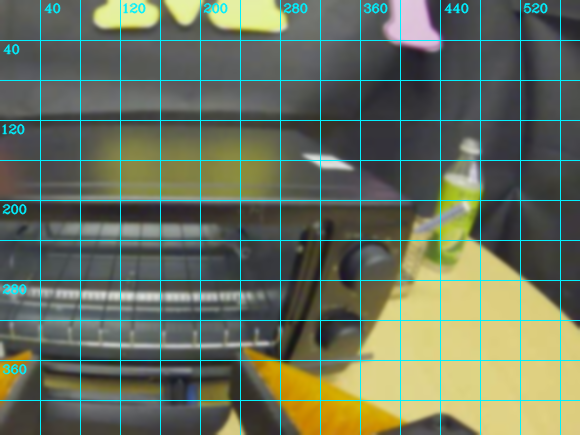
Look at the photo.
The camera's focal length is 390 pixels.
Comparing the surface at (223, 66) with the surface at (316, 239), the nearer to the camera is the surface at (316, 239).
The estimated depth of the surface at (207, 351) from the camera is 26.5 centimeters.
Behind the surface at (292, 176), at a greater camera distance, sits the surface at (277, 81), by 41.9 centimeters.
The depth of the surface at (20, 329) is 23.8 centimeters.
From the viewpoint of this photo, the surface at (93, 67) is 55.7 centimeters away.
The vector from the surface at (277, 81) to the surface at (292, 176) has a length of 48.8 centimeters.
